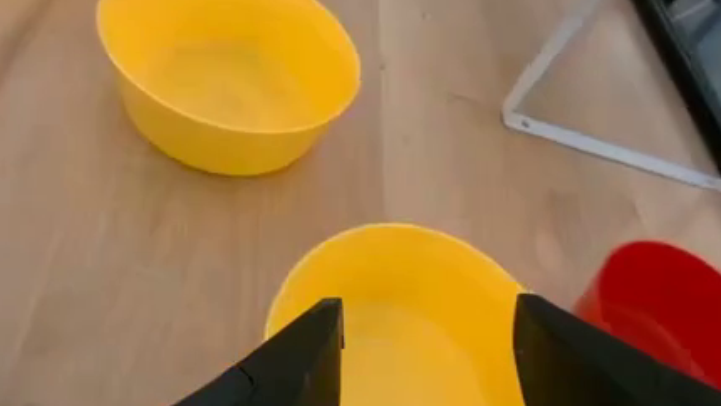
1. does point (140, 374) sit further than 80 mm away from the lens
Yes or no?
Yes
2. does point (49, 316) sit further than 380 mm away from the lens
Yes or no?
No
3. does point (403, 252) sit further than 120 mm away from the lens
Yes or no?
Yes
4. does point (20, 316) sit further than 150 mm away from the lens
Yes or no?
Yes
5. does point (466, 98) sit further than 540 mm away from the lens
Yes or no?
No
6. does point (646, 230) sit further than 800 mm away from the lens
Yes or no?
No
